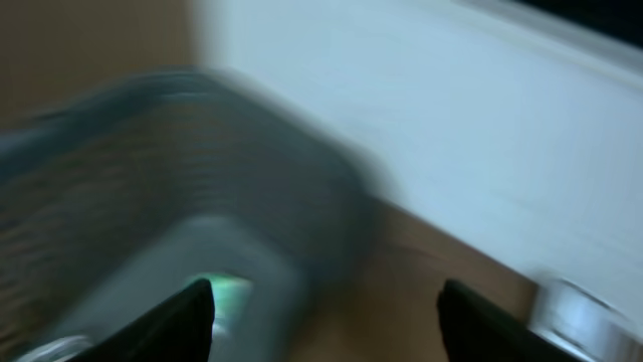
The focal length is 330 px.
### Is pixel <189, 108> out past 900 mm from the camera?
nope

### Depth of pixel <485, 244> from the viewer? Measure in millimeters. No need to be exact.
596

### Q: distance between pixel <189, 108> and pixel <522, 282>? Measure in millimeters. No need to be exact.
624

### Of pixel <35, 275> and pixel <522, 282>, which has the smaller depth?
pixel <35, 275>

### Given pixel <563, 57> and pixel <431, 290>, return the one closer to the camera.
pixel <563, 57>

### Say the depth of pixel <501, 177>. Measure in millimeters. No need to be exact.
499

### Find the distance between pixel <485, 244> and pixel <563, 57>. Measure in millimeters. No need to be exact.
338

